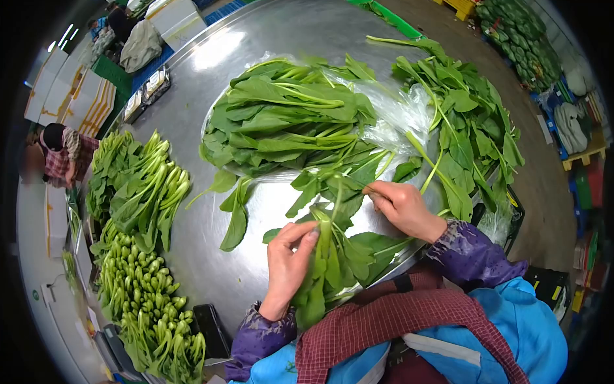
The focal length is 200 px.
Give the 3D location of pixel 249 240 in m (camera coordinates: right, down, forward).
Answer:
(-0.136, 0.115, 0.453)

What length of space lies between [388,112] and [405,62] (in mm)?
176

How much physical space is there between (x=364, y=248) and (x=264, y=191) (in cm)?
26.2

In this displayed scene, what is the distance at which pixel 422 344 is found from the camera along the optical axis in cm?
12.6

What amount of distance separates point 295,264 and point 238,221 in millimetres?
238

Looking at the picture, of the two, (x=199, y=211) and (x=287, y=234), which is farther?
(x=199, y=211)

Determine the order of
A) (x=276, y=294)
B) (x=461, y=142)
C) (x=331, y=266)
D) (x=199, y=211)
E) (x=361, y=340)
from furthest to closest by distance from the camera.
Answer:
(x=199, y=211)
(x=461, y=142)
(x=331, y=266)
(x=276, y=294)
(x=361, y=340)

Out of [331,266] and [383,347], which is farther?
[331,266]

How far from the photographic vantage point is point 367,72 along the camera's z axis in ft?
1.538

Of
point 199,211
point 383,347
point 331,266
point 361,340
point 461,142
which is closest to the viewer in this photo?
point 383,347

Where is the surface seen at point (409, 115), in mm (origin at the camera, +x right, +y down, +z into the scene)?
(220, -165, 370)

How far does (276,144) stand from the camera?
34.0 cm

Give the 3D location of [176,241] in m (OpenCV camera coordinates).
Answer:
(-0.379, 0.142, 0.484)

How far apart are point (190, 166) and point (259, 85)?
0.340 meters

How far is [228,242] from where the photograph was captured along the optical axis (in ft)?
1.474

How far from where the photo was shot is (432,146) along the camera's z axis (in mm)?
436

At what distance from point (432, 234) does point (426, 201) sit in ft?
0.587

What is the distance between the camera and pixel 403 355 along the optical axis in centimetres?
14.1

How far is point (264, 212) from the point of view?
0.470 meters

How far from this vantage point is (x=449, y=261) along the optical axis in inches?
9.19

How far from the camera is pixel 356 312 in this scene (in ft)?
0.736

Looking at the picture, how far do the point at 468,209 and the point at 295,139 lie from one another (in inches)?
16.37
